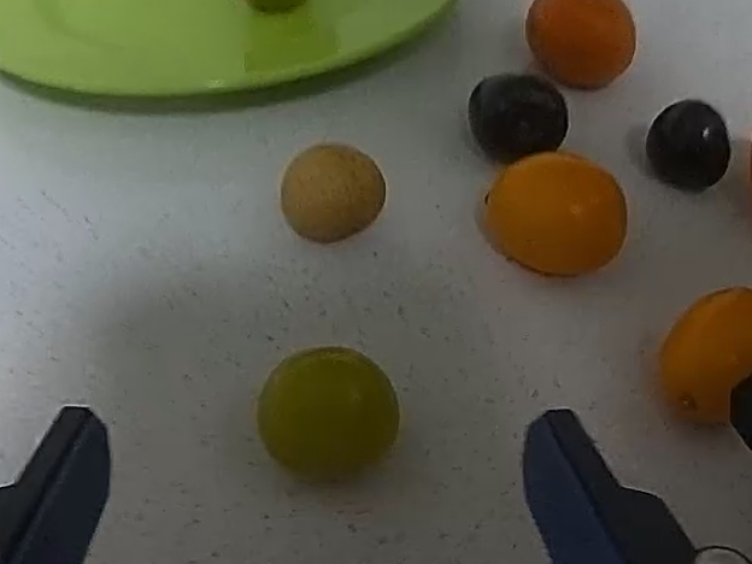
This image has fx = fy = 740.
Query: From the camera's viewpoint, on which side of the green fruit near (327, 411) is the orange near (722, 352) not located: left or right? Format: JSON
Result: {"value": "left"}
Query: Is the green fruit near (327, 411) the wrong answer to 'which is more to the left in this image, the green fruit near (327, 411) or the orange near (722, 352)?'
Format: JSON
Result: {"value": "no"}
